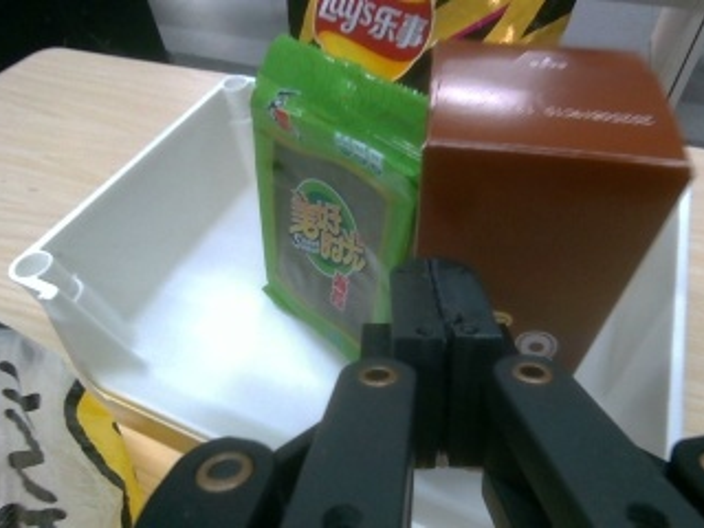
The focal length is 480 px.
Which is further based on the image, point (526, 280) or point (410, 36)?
point (410, 36)

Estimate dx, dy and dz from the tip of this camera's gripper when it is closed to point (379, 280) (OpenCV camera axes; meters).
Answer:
(-0.004, 0.001, 0.103)

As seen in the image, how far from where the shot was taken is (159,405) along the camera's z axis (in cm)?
26.8

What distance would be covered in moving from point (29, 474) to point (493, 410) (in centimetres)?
15.4

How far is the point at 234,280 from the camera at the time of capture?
32.1 centimetres

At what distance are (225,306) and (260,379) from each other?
5.8 centimetres

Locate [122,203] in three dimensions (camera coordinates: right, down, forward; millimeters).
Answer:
(-129, -34, 279)

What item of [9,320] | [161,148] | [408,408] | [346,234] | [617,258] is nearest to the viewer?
[408,408]

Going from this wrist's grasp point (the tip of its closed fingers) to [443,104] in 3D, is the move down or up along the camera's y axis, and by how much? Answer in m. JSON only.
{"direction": "up", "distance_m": 0.041}

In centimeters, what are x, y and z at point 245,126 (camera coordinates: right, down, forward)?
(-7.5, -9.7, 34.4)

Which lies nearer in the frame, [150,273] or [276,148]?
[276,148]

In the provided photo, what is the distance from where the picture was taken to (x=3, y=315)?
32.4cm

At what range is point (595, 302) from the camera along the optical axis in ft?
0.388

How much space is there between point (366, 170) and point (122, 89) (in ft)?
1.365

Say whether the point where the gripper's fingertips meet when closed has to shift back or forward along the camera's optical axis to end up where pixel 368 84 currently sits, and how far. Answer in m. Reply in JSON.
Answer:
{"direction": "forward", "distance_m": 0.074}

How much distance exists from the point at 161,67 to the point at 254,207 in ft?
0.873

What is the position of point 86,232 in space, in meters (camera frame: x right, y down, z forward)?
(-0.140, -0.017, 0.263)

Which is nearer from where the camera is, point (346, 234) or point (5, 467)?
point (5, 467)

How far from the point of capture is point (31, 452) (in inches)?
6.45

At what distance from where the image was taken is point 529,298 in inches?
4.50

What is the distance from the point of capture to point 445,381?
79 millimetres

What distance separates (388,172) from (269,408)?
0.498 ft

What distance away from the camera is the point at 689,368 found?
0.253m

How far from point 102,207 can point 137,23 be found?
49.30 inches

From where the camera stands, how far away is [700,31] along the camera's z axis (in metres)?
1.196

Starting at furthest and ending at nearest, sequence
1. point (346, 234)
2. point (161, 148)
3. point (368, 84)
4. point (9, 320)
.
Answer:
point (9, 320) → point (161, 148) → point (346, 234) → point (368, 84)

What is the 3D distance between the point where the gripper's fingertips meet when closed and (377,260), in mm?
98
